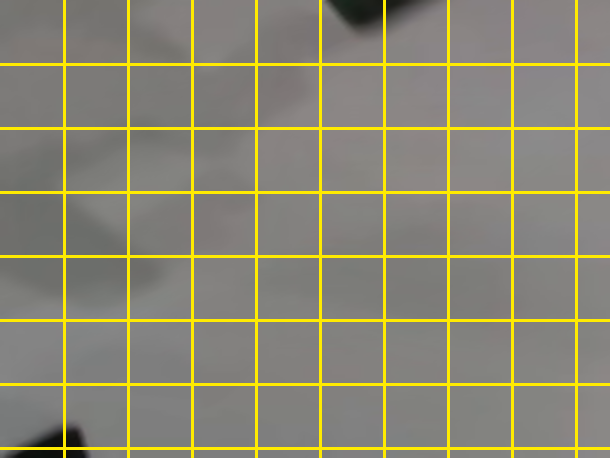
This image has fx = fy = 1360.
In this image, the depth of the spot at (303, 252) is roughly 0.451m.
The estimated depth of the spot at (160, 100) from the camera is 0.378m.
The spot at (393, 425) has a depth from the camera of 0.583m.
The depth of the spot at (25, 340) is 0.532m.
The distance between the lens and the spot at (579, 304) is 0.469m.
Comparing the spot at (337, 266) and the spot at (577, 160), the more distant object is the spot at (337, 266).
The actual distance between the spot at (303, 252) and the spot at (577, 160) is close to 0.104m.
